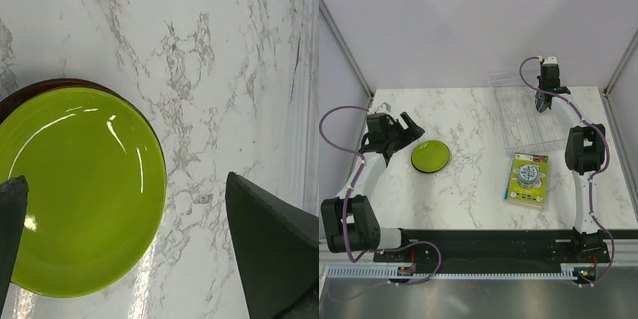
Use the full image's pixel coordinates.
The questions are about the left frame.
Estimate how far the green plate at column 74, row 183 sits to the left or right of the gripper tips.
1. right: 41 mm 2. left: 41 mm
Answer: 2
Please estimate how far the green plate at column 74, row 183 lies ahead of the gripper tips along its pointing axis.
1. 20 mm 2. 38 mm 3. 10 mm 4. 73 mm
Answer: 4
